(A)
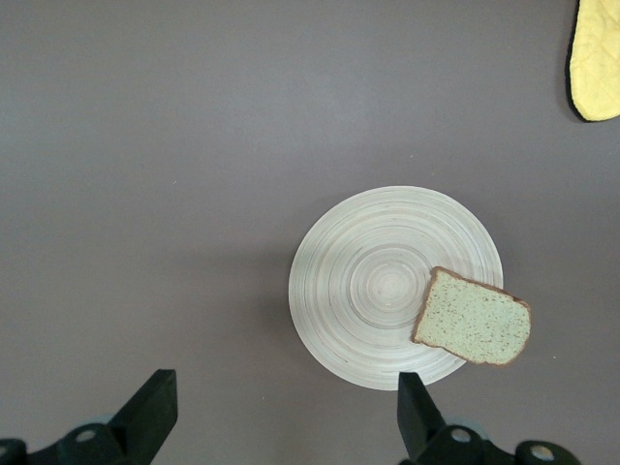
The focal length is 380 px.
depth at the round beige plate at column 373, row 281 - 547 millimeters.
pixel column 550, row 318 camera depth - 560 millimeters.
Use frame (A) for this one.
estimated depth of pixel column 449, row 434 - 105 millimeters.
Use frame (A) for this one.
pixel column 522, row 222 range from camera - 538 millimeters.
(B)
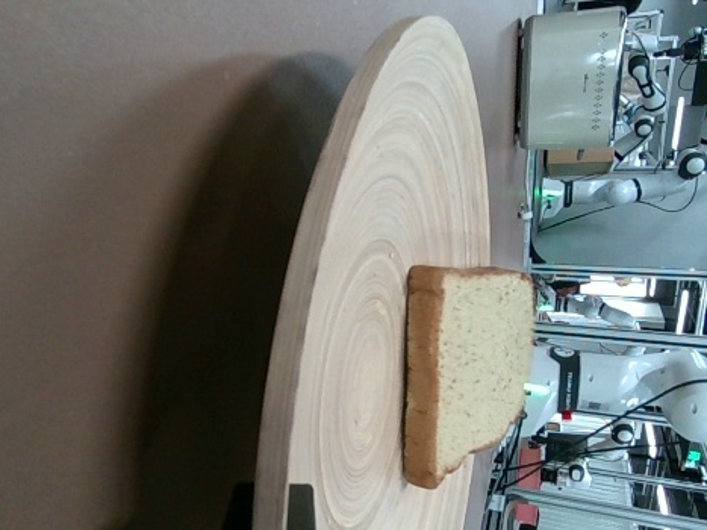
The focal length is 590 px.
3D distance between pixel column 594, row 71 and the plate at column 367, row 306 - 1018 millimeters.
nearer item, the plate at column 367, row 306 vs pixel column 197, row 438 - Pixel column 197, row 438.
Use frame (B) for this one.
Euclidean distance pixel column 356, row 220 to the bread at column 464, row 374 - 139 millimeters.
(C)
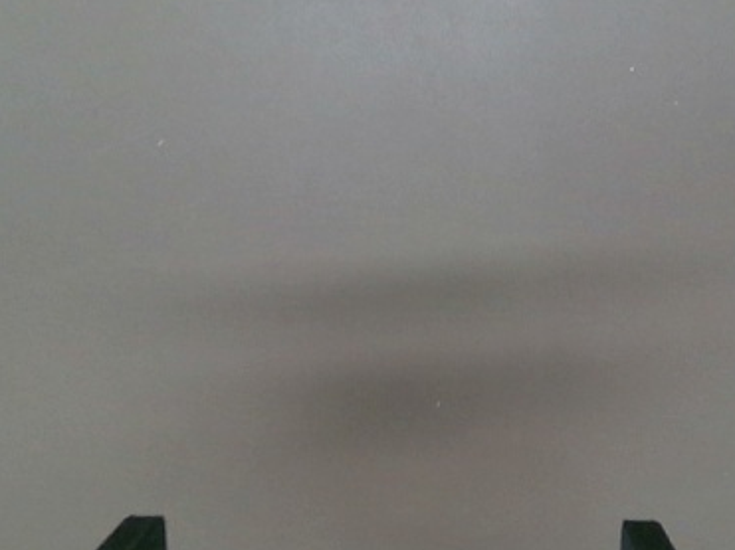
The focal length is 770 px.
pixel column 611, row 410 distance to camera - 562 millimeters.
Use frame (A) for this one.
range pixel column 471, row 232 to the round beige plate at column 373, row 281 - 150 millimeters.
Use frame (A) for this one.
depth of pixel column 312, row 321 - 540 millimeters.
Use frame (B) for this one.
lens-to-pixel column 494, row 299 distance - 343 millimeters.
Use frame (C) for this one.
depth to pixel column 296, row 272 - 569 millimeters.
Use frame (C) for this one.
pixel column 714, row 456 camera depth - 562 millimeters.
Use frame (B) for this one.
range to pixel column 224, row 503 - 171 millimeters.
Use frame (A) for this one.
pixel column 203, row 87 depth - 511 millimeters.
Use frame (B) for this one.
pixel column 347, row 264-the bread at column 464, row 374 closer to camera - Pixel column 347, row 264.
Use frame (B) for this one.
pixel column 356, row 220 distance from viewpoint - 218 millimeters.
